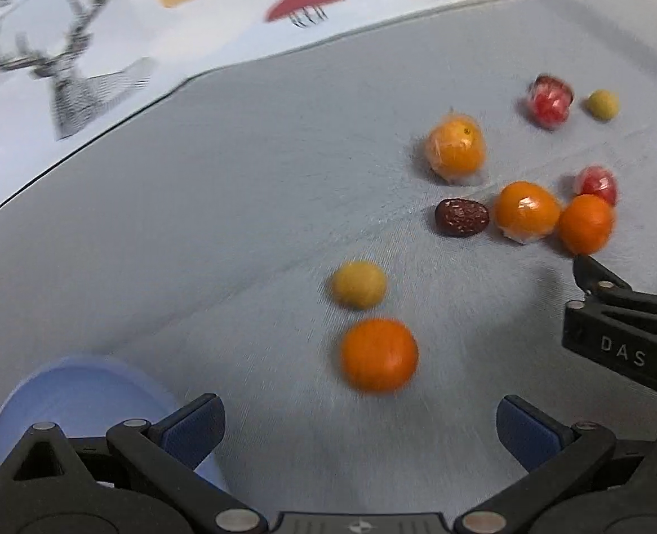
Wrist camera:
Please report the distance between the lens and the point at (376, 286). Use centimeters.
22.0 centimeters
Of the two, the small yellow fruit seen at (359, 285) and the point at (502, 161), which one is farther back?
the point at (502, 161)
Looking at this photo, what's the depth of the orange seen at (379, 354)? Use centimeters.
19.2 centimeters
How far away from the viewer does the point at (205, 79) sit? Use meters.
0.335 meters
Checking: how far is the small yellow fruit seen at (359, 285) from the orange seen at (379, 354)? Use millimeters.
42 millimeters
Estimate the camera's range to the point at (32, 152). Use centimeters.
34.1 centimeters
